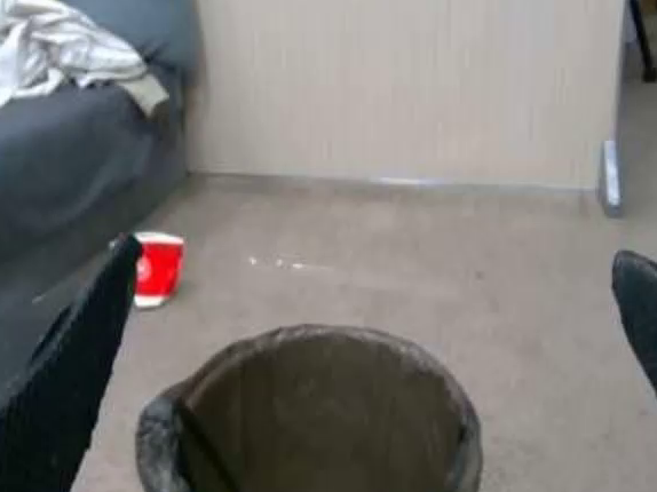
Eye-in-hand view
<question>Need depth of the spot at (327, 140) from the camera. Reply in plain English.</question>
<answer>It's roughly 1602 millimetres from the lens.</answer>
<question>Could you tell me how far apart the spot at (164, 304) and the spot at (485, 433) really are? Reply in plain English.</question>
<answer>They're about 681 millimetres apart.</answer>
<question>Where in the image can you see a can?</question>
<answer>(311, 479)</answer>
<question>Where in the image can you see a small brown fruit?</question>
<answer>I can't find the small brown fruit in this picture.</answer>
